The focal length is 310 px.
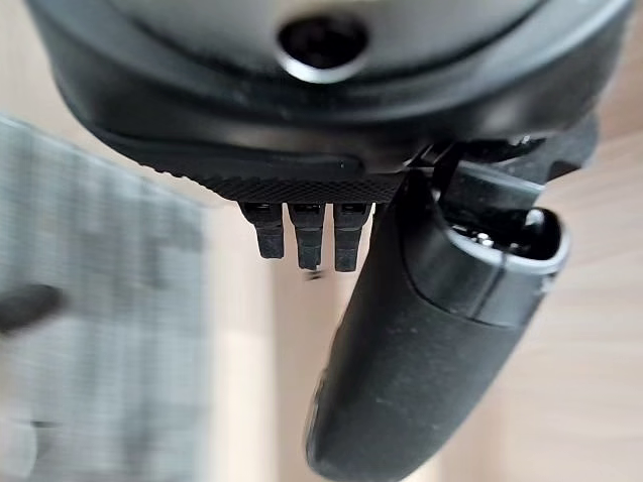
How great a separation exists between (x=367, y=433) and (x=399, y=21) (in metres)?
0.090

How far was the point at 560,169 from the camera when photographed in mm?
55

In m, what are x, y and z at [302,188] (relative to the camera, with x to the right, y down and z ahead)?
(-0.005, -0.014, 0.080)

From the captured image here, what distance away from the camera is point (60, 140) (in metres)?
0.503

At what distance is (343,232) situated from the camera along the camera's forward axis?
0.145 meters

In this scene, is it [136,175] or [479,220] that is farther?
[136,175]

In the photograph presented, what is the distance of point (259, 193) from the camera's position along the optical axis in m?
0.085

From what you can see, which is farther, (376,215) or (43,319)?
(43,319)

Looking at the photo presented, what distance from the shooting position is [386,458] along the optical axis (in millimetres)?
84

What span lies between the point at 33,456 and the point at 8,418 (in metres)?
0.071

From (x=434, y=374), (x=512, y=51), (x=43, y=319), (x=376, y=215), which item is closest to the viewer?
(x=512, y=51)

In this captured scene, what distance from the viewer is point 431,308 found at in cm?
5.7

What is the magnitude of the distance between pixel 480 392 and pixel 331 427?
0.043 metres

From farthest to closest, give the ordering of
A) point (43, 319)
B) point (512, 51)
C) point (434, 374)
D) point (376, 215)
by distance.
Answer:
1. point (43, 319)
2. point (376, 215)
3. point (434, 374)
4. point (512, 51)

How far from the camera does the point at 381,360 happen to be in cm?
6.8

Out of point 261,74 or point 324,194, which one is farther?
point 324,194

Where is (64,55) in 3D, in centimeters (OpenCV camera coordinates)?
(-3.6, -2.6, 4.5)

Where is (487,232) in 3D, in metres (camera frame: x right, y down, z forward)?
(0.033, -0.002, 0.060)

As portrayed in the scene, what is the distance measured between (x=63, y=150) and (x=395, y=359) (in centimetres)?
65.1

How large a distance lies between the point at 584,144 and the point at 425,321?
0.043m

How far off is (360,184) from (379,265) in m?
0.026

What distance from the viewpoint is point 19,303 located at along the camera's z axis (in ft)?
1.552

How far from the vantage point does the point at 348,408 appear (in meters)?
0.080
